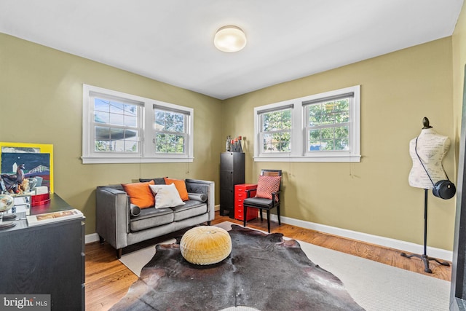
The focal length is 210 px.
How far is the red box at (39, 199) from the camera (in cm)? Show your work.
Edges: (31, 201), (50, 198)
Actual size ≈ 17.4 cm
Size in pixels = √((50 - 31)² + (201 - 198)²) = 19 px
Distance = focal length × actual size / size in pixels = 210 × 17.4 / 19 = 192.3 cm
